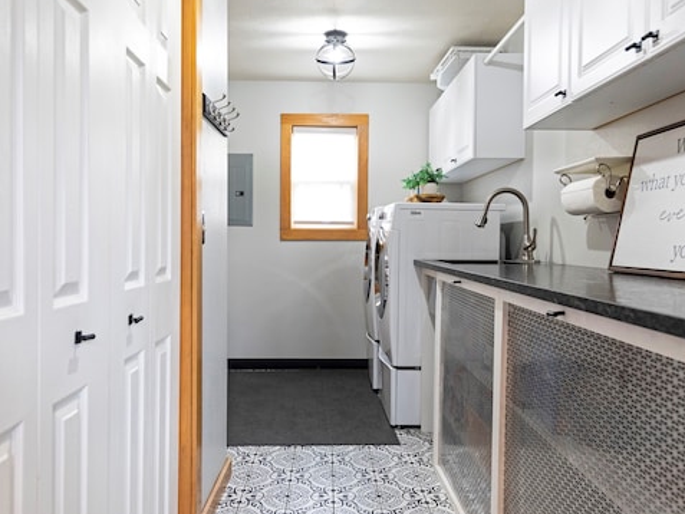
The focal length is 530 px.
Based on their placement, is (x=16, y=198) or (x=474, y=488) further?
(x=474, y=488)

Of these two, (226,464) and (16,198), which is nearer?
(16,198)

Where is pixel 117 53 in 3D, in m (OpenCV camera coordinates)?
(-0.50, -0.45, 1.13)

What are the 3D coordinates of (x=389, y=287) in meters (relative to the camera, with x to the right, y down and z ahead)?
(0.26, 0.17, 2.99)

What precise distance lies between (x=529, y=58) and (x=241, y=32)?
73.2 inches

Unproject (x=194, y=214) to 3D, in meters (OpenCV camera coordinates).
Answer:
(-0.48, -0.14, 1.69)

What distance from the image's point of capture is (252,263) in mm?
4308

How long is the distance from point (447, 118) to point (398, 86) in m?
0.82

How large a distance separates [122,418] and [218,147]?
1222 mm

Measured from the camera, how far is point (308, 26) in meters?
3.16

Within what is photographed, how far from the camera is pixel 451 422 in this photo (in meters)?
2.27

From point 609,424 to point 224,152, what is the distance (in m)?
1.75

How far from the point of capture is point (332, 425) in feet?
9.97

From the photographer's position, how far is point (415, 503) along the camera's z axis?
2197mm

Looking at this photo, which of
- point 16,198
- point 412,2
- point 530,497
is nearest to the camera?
point 16,198

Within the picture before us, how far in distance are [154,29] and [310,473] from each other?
1954mm

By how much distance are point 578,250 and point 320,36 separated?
2.03 metres

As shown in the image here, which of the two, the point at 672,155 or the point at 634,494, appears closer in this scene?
the point at 634,494

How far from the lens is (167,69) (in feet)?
4.91

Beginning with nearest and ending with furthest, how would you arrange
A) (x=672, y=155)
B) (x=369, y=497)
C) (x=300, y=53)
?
(x=672, y=155) → (x=369, y=497) → (x=300, y=53)

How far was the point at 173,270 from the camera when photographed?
1.60 meters

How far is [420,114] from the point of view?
171 inches

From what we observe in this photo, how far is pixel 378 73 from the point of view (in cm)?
404
